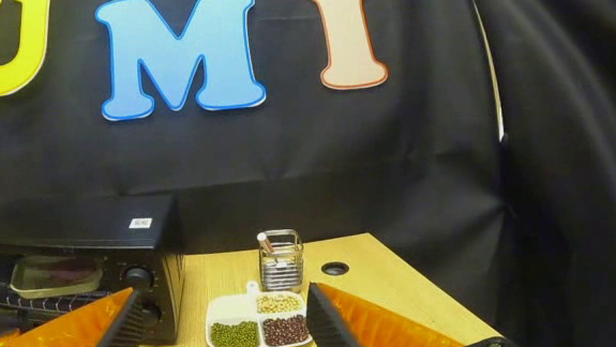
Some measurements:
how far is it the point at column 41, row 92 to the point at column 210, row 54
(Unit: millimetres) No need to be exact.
374 mm
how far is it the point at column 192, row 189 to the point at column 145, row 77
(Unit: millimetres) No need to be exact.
271 mm
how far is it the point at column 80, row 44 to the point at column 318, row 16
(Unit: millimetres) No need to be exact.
508 mm
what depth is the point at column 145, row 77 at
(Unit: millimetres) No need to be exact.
585 mm
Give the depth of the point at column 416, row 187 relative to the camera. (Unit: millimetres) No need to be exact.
792 mm
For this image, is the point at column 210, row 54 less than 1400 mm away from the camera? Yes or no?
yes
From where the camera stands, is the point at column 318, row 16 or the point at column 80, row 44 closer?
the point at column 80, row 44
